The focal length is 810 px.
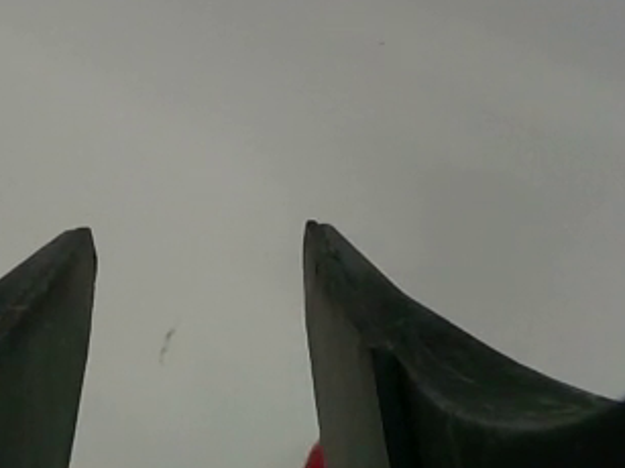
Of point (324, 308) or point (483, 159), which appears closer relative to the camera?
point (324, 308)

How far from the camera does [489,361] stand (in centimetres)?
9.0

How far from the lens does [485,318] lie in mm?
282

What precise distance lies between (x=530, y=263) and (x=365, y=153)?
0.076 metres

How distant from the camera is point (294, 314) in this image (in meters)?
0.308

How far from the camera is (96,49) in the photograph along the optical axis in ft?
1.294

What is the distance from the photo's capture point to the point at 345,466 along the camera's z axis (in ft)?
0.358

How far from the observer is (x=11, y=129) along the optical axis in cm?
39.7

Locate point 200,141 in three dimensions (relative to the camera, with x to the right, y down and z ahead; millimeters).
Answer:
(-49, -41, 351)

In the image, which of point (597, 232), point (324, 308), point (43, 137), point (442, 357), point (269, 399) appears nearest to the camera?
point (442, 357)

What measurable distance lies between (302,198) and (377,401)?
242 millimetres

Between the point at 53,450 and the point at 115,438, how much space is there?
210mm

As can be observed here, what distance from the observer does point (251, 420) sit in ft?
0.986

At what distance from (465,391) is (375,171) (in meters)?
0.240

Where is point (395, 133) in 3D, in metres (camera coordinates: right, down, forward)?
(0.032, -0.040, 0.317)

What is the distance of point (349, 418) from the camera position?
103 mm

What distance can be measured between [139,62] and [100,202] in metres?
0.073

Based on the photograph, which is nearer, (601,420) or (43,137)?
(601,420)

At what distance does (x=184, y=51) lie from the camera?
1.220 feet

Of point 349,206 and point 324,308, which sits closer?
point 324,308

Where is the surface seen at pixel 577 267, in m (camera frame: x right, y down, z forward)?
(0.086, 0.010, 0.277)

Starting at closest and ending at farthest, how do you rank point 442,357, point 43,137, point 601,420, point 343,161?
1. point 601,420
2. point 442,357
3. point 343,161
4. point 43,137

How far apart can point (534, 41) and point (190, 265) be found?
0.528 ft
